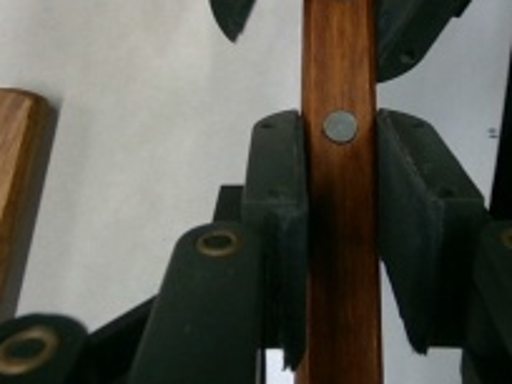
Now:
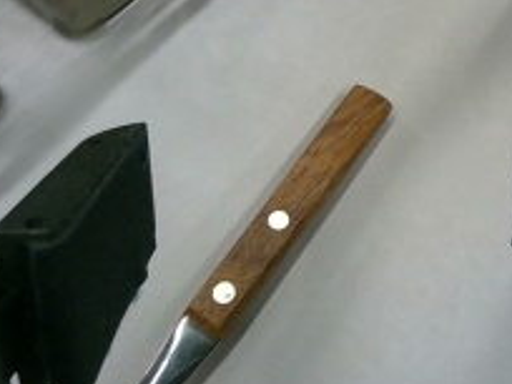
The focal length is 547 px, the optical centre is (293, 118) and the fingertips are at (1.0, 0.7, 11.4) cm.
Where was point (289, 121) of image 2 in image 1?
out of view
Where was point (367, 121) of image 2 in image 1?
[14, 137]
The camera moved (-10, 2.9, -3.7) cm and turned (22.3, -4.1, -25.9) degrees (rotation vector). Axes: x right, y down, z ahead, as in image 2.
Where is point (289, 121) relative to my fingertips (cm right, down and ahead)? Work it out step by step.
In image 1: out of view, so can't triangulate
Depth ≈ 19.7 cm
Right of the camera = (x - centre x) · depth / focal length = (289 - 293) · 19.7 / 547 = -0.1 cm
Down from the camera = (y - centre y) · depth / focal length = (121 - 118) · 19.7 / 547 = 0.1 cm
From the fingertips = (right, down, depth) - fingertips = (-0.1, 0.1, 19.7) - (1.0, 0.7, 11.4) = (-1.1, -0.6, 8.3) cm
Between the fingers? no
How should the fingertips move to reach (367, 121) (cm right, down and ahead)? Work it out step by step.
In image 1: (14, 137)
Lens distortion: small
Without the rotation = (14, 137) rotated by (-22.3, 4.1, 25.9) degrees = (21, 229)
Disparity in x = 21 - 367 = -346 px
Pixels from centre = 21 - 293 = -272 px
Depth = (focal length · move right - pixels from centre · move ahead) / disparity = (547 · (-10) - (-272) · (-3.7)) / (-346) = (-5470 - 1006.4) / (-346) = -6476.4 / (-346) = 18.7 cm
Right of the camera = (x - centre x) · depth / focal length = (367 - 293) · 18.7 / 547 = 2.5 cm
Down from the camera = (y - centre y) · depth / focal length = (121 - 118) · 18.7 / 547 = 0.1 cm
From the fingertips = (right, down, depth) - fingertips = (2.5, 0.1, 18.7) - (1.0, 0.7, 11.4) = (1.5, -0.6, 7.3) cm
Between the fingers? no
